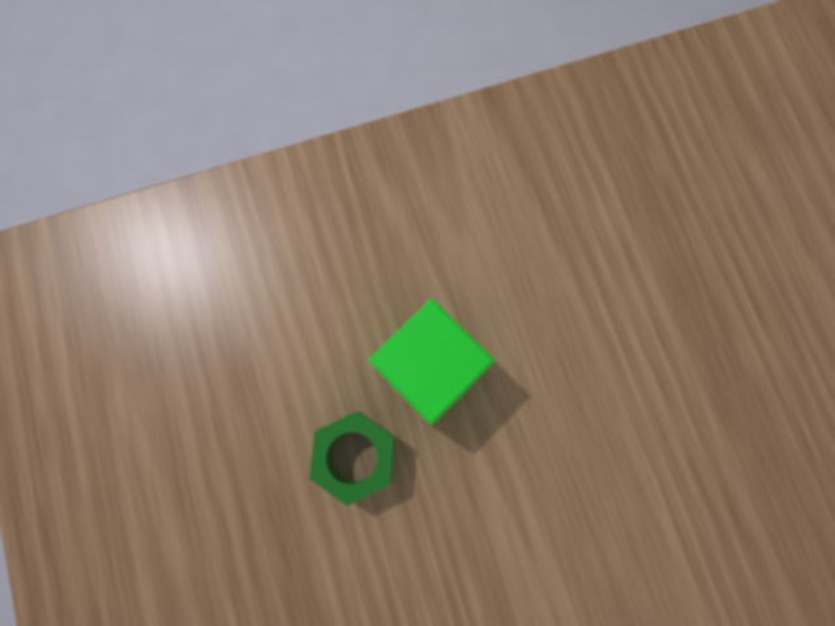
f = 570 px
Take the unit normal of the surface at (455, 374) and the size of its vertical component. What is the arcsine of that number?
90°

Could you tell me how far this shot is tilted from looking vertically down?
11°

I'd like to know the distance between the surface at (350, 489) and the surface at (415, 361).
6.9 centimetres

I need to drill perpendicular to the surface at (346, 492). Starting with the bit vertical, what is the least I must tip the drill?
0°

